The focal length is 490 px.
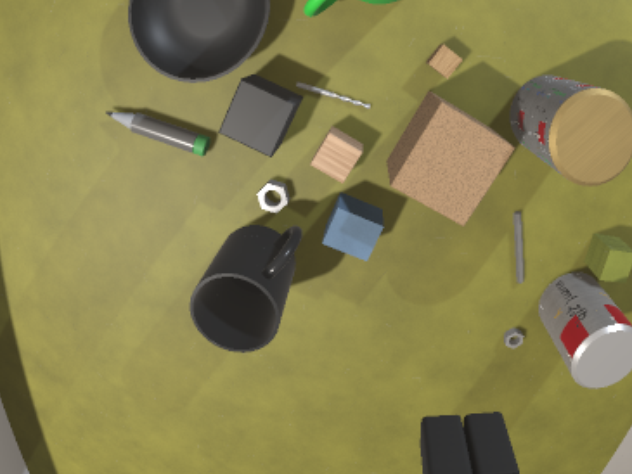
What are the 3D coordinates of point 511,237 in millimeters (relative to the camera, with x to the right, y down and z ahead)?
(192, 1, 453)

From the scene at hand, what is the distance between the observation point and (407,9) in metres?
0.380

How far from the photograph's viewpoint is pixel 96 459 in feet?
2.154

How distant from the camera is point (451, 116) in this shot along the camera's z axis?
13.29 inches

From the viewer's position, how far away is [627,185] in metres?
0.418

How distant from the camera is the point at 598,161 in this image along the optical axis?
307 millimetres

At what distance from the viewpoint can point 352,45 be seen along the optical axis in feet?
1.306

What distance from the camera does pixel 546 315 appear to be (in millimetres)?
452

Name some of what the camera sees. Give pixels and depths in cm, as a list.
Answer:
- box (447, 160): 35.1 cm
- block (354, 227): 41.8 cm
- cube (336, 154): 40.5 cm
- can (575, 128): 30.0 cm

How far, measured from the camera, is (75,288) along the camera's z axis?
1.733ft
